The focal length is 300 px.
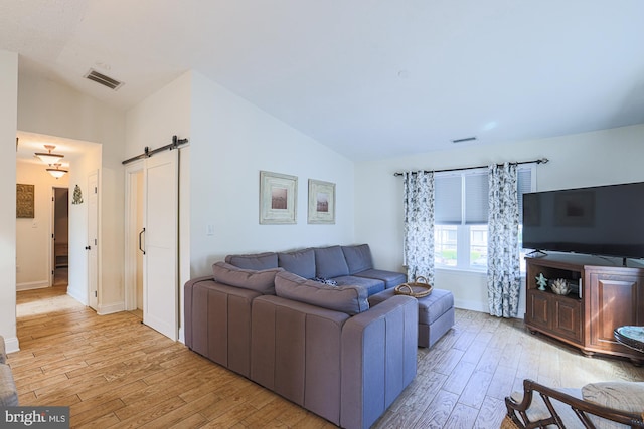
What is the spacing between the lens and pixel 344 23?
235 centimetres

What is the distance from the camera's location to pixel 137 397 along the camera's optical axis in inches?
87.6

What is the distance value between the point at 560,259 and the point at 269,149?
13.0 feet

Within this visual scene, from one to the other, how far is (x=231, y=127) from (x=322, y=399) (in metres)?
2.93

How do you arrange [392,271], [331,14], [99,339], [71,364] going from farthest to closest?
[392,271], [99,339], [71,364], [331,14]

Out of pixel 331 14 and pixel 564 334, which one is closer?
pixel 331 14

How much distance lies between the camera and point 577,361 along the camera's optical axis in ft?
9.47

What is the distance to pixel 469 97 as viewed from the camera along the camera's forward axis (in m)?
3.15

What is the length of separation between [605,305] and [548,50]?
8.11ft

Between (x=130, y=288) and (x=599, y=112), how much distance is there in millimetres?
6283

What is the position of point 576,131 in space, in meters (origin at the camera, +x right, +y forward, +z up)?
(3.14, 3.65, 1.03)

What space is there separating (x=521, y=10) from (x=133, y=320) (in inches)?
202

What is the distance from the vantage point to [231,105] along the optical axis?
11.5ft

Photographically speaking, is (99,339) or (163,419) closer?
(163,419)

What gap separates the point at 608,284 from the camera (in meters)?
2.90

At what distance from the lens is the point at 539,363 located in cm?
283

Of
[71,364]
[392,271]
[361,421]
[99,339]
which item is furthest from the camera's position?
[392,271]

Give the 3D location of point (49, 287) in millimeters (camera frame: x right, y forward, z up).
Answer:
(-5200, 5652, -1403)

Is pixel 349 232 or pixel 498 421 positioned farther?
pixel 349 232

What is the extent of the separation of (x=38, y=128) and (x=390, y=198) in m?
5.02

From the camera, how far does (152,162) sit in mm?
3586

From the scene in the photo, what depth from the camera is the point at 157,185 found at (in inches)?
138

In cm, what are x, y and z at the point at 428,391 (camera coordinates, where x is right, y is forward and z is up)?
(84, 234, -140)
